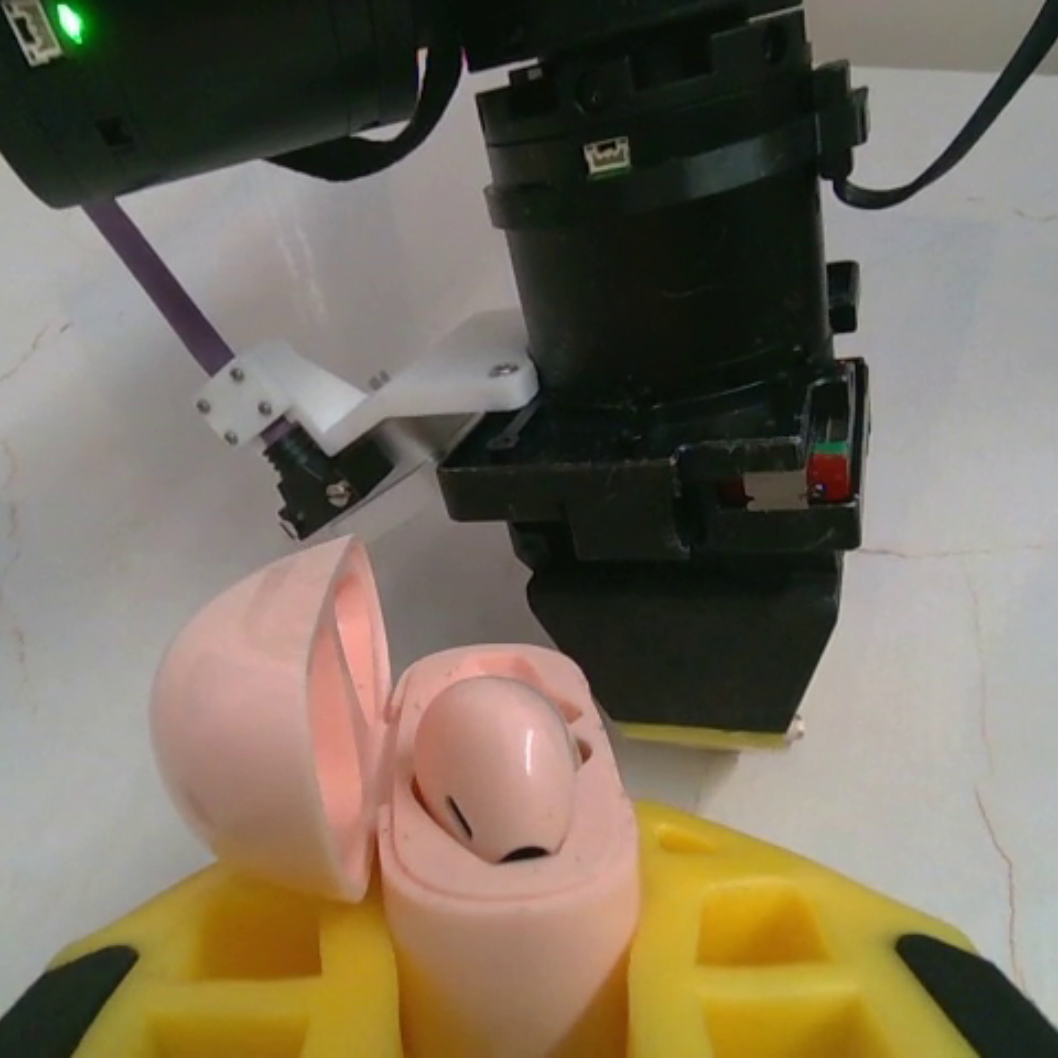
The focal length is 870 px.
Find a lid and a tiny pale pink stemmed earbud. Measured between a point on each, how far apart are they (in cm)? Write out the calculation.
Lid: pixel (274, 682), depth ≈ 6.3 cm
Tiny pale pink stemmed earbud: pixel (494, 748), depth ≈ 6.6 cm
Gap in the image plane ≈ 1.7 cm
Depth gap = 6.6 - 6.3 = 0.3 cm
Distance = sqrt(gap in the image plane^2 + depth gap^2) = sqrt(1.7^2 + 0.3^2) = 1.7 cm
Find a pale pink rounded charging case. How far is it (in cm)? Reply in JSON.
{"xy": [285, 737], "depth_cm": 6.1}
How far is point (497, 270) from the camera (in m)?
0.401
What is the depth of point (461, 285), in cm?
39.3
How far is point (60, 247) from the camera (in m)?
0.460
